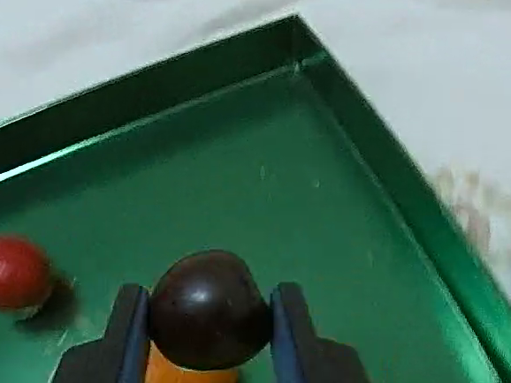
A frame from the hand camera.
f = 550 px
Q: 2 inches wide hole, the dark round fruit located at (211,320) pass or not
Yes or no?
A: Yes
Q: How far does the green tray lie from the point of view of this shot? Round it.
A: 10 inches
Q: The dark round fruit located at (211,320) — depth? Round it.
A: 4 inches
